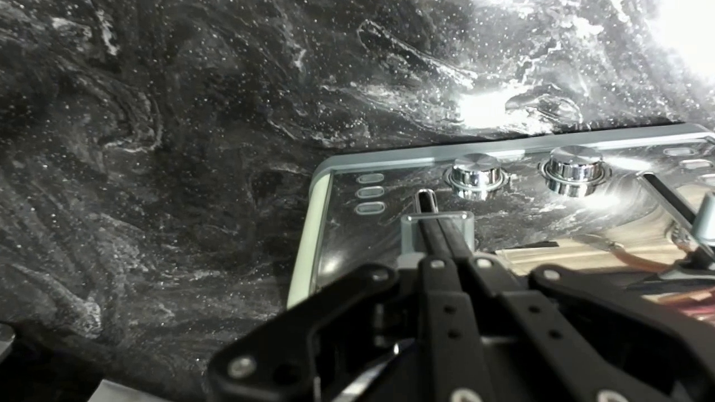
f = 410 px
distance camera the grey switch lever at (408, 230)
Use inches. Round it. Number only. 7
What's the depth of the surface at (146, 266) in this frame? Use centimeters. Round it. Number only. 36
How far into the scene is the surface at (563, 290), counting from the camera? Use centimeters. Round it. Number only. 11
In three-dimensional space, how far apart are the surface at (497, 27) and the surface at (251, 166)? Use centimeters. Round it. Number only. 19
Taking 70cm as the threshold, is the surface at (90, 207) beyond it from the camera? no
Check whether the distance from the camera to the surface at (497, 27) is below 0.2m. no
